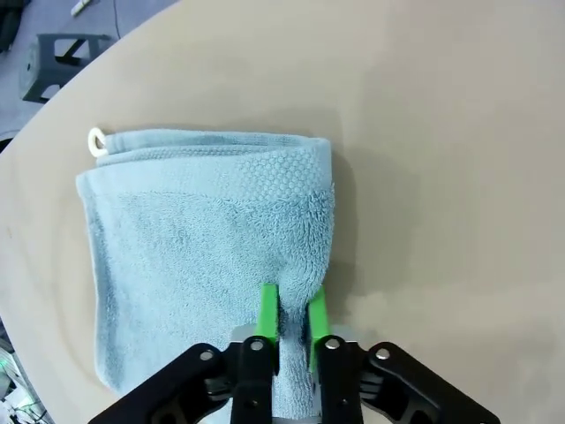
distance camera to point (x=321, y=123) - 5.7 inches
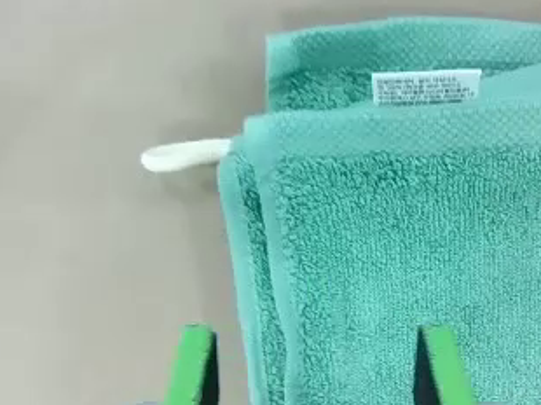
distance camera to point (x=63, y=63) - 9.4 inches
